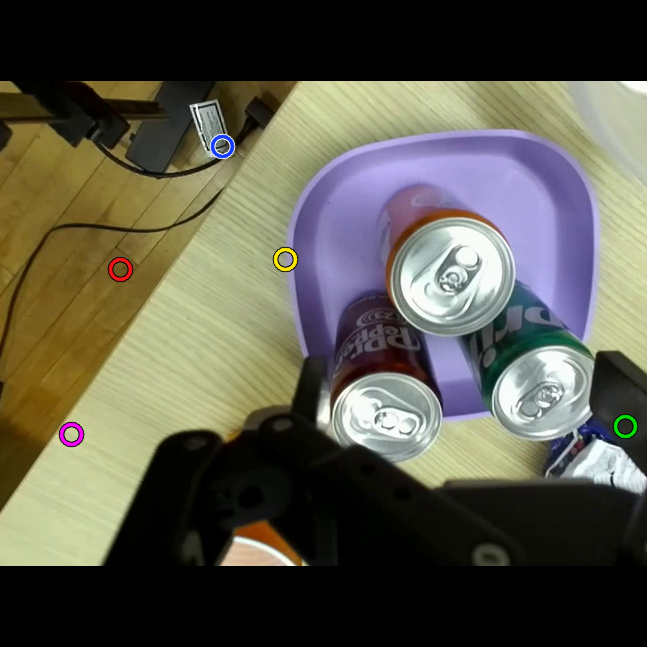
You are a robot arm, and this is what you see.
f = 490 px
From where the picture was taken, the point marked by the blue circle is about 94.8 centimeters away.
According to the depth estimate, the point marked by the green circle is 13.3 centimeters from the camera.
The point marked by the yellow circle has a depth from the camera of 32.0 centimeters.
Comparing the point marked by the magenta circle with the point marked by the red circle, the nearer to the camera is the point marked by the magenta circle.
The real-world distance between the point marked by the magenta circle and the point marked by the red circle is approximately 82.0 centimeters.
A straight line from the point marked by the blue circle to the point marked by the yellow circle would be 71.2 centimeters long.
